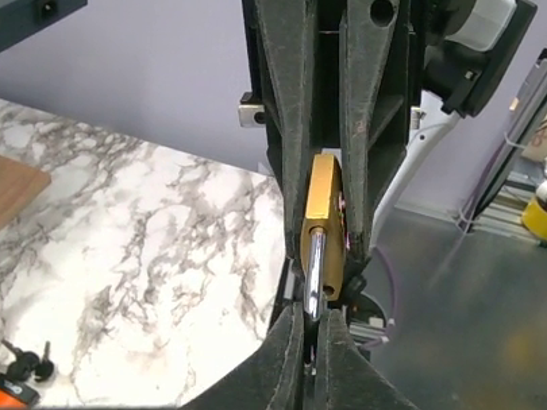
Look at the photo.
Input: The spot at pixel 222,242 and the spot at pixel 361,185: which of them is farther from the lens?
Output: The spot at pixel 222,242
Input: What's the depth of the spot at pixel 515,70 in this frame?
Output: Approximately 75.6 centimeters
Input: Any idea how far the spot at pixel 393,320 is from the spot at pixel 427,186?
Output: Approximately 28.1 centimeters
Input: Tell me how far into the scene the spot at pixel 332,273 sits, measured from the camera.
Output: Approximately 15.8 centimeters
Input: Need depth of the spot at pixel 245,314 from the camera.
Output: Approximately 69.4 centimeters
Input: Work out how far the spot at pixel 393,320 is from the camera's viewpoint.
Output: Approximately 73.0 centimeters
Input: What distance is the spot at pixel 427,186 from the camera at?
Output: Approximately 90.6 centimeters
